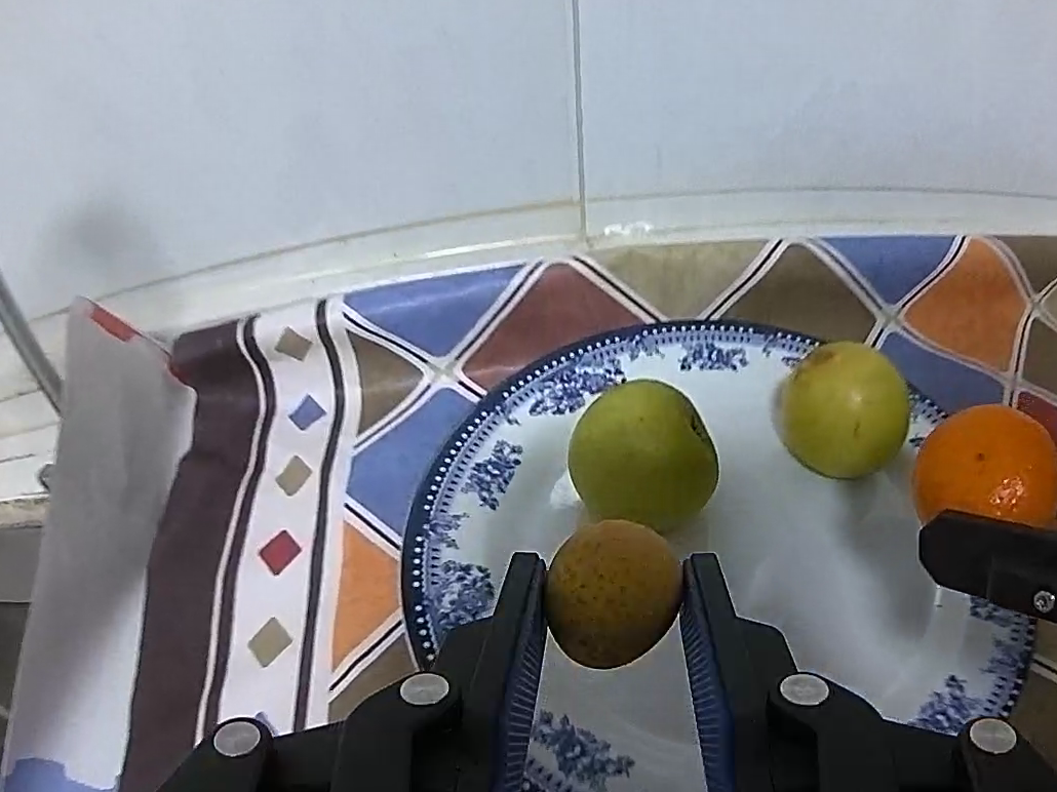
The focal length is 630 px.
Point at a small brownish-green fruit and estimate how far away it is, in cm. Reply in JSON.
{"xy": [617, 578], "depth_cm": 10.6}
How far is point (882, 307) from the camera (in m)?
0.292
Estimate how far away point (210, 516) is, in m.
0.214
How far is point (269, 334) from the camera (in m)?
0.242
